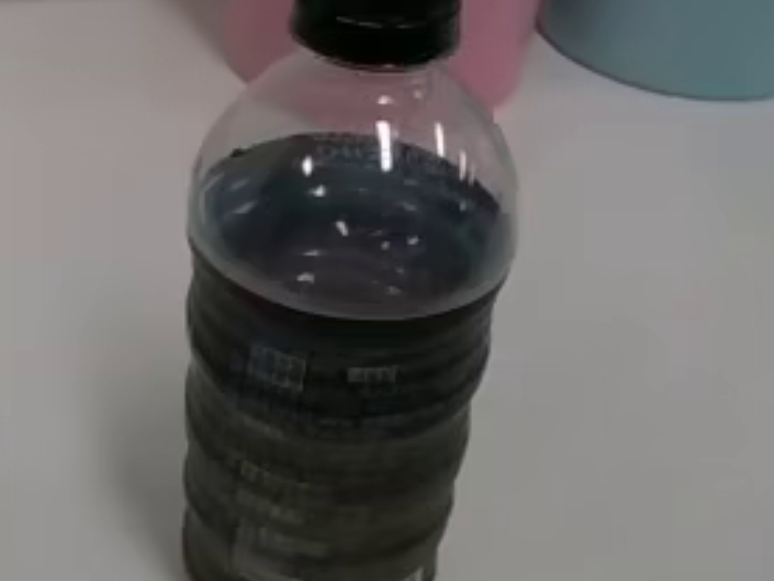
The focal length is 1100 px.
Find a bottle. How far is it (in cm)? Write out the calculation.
Pixel: (346, 307)
Edges: (192, 275), (504, 283)
Apparent size = √((504 − 192)² + (283 − 275)²) = 312 px
Physical size ≈ 6.4 cm
Distance = focal length × physical size / apparent size = 1100 × 6.4 / 312 = 22.6 cm
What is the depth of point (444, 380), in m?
0.231
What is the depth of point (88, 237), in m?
0.425
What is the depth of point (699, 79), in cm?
54.1
